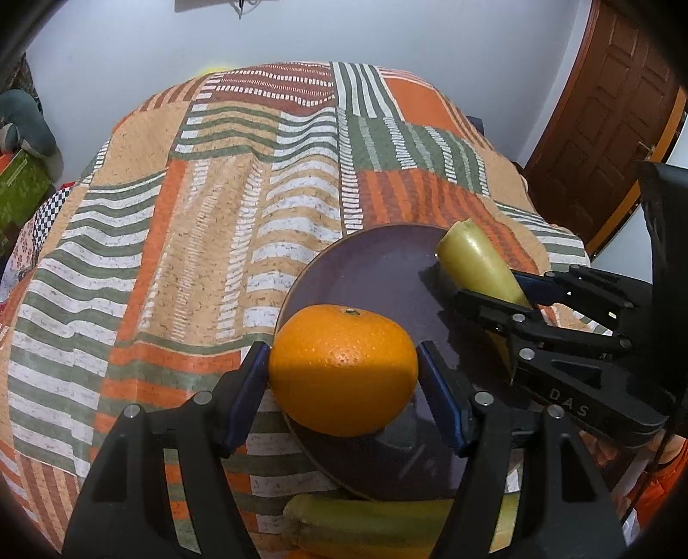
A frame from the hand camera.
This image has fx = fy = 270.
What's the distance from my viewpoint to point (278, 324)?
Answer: As far as I can tell, point (278, 324) is 148 mm from the camera.
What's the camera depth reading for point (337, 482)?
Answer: Along the camera's viewing axis, point (337, 482) is 105 mm out.
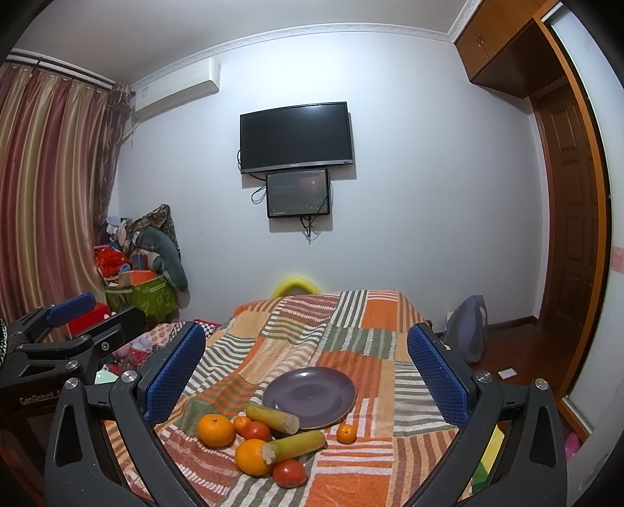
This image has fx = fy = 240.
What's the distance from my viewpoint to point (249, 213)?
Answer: As far as I can tell, point (249, 213) is 1589 mm from the camera.
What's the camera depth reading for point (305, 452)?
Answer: Along the camera's viewing axis, point (305, 452) is 282 mm out.
